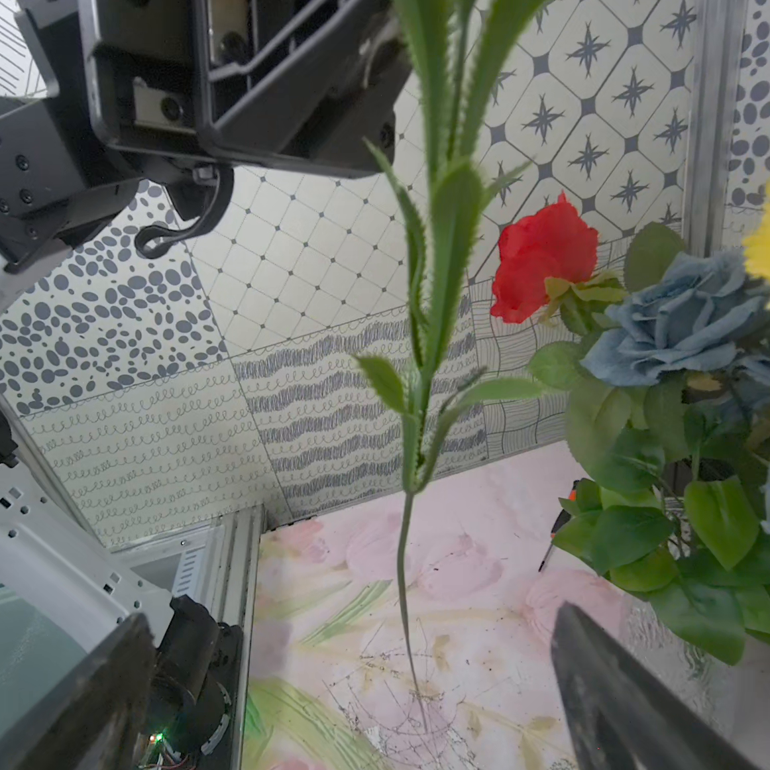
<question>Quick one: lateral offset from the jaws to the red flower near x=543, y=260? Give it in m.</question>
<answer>0.132 m right</answer>
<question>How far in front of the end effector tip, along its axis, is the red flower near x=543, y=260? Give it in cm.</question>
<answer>24.4 cm</answer>
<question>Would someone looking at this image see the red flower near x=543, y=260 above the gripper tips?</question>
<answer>yes</answer>
